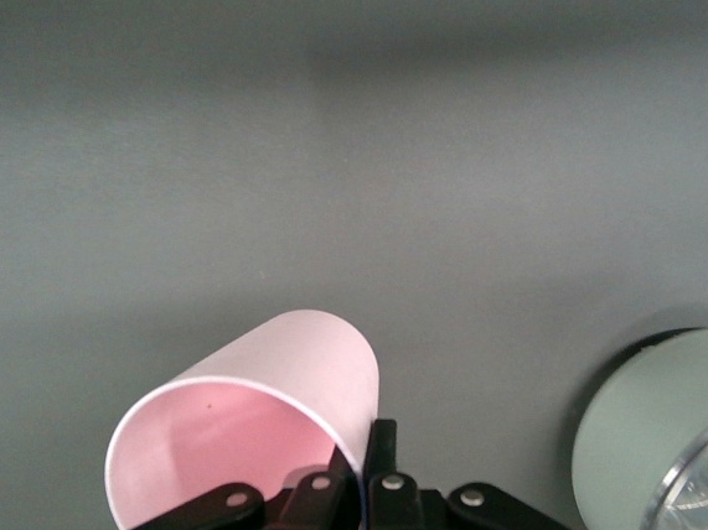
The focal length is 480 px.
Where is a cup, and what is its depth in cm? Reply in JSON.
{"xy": [243, 432], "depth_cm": 17.7}
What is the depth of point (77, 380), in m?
0.41
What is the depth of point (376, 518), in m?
0.10
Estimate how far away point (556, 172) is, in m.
0.40
